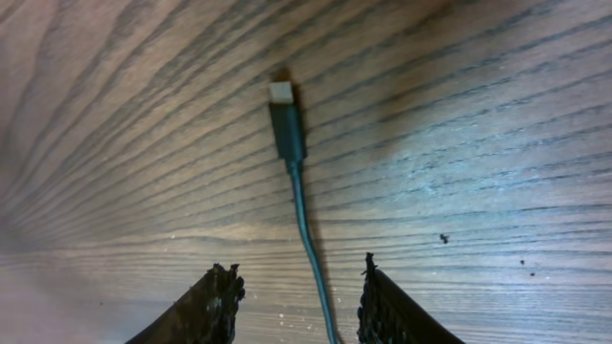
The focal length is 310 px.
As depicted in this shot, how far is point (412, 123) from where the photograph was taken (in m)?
0.099

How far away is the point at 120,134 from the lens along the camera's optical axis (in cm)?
14.5

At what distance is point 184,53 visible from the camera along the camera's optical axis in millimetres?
108

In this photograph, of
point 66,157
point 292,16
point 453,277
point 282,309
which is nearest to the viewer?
point 292,16

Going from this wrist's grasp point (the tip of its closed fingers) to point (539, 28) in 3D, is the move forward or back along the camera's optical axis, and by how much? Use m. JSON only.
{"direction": "back", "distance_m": 0.020}

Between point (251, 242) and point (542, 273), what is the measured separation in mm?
129

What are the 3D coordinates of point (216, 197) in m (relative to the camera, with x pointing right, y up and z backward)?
(-0.042, -0.013, -0.151)

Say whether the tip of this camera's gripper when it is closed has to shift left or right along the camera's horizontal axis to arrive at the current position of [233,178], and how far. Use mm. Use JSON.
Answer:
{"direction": "left", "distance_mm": 31}

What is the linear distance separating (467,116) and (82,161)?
185 millimetres

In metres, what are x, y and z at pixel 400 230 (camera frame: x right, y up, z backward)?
(0.040, -0.025, -0.128)

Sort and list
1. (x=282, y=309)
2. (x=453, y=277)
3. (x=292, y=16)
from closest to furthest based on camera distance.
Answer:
(x=292, y=16) → (x=453, y=277) → (x=282, y=309)

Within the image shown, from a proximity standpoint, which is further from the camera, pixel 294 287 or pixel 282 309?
pixel 282 309

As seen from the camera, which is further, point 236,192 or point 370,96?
point 236,192

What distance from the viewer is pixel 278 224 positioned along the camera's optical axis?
14.9cm

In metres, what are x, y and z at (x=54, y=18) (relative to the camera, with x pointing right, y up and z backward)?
(-0.094, 0.057, -0.116)

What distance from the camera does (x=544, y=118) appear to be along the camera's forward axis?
8.6 cm

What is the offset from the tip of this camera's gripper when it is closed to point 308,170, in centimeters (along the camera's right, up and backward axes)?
(0.2, 3.5, -2.9)

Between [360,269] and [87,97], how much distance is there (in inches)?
5.86

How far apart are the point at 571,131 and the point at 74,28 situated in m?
0.170

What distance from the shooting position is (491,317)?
0.473 feet

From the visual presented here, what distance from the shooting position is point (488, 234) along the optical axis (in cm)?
11.6

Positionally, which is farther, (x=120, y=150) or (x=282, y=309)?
(x=282, y=309)

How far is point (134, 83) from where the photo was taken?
124 mm

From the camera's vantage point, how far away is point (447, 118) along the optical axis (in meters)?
0.094

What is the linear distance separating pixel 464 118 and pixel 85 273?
1.047 feet

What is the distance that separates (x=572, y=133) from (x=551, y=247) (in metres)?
0.047

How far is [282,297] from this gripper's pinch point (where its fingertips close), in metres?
0.107
